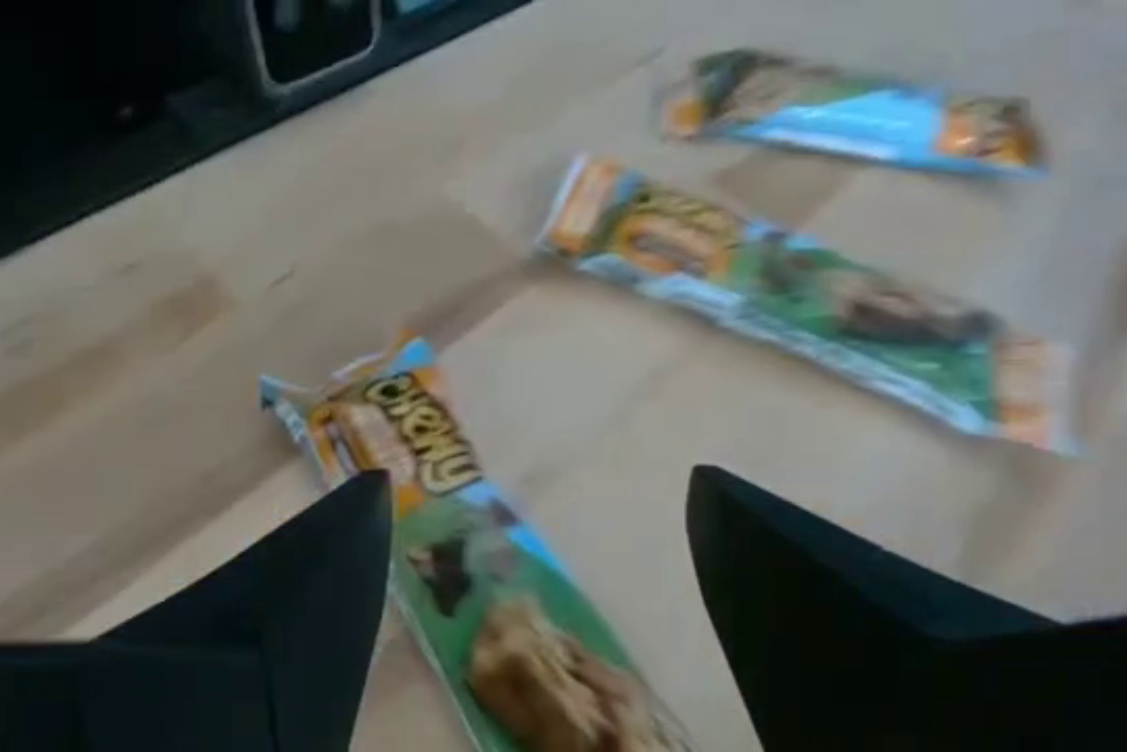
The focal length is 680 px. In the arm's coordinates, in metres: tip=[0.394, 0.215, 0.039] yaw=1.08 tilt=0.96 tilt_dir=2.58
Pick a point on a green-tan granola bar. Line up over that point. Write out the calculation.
Green-tan granola bar: at (466, 571)
Spot straight below the gripper: (519, 548)
Gap right in the image: about -0.010 m
Gap up in the image: about -0.005 m
Image right, in the arm's axes = (cos(yaw), sin(yaw)) = (cos(1.08), sin(1.08)) = (0.471, 0.882)
Image up, in the arm's axes = (-sin(yaw), cos(yaw)) = (-0.882, 0.471)
Move = gap right * image right + gap up * image up = -0.010 * (0.471, 0.882) + (-0.005) * (-0.882, 0.471) = (0.000, -0.011) m
Goal = tip + move = (0.394, 0.215) + (0.000, -0.011) = (0.394, 0.204) m
Distance to move = sqrt(0.000^2 + (-0.011)^2) = 0.011 m
Already lined up (within 0.02 m)? 0.011 < 0.02, so yes
